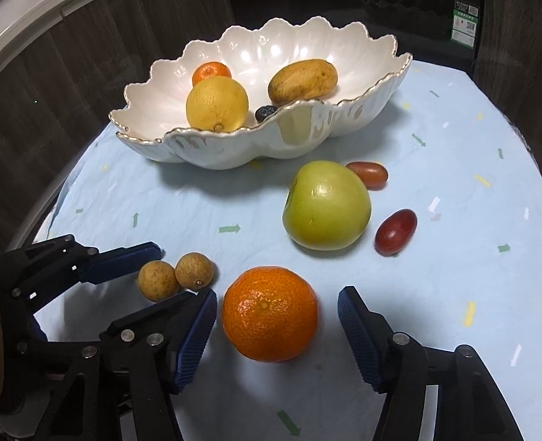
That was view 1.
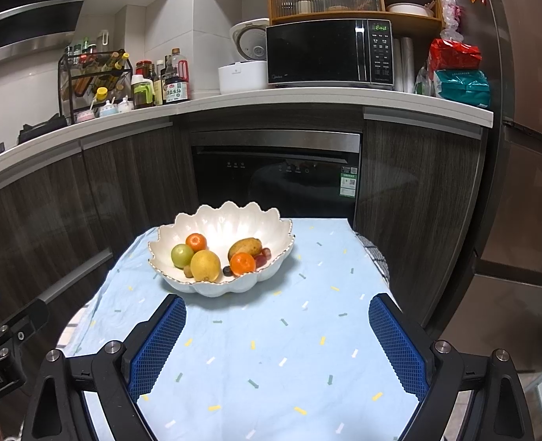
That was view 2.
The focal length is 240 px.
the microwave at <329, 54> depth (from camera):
64.2 centimetres
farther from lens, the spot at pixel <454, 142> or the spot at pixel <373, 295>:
the spot at pixel <454, 142>
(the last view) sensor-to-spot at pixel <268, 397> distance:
22.9 centimetres
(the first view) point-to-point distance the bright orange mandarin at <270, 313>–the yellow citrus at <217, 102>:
15.3 centimetres
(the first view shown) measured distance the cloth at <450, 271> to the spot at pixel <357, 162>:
9.5 centimetres
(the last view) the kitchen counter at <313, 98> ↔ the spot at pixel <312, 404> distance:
60.9 centimetres
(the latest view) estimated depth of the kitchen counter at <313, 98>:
53.9 centimetres
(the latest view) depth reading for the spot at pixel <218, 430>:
18.6 centimetres
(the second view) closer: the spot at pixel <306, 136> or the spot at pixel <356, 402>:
the spot at pixel <356, 402>
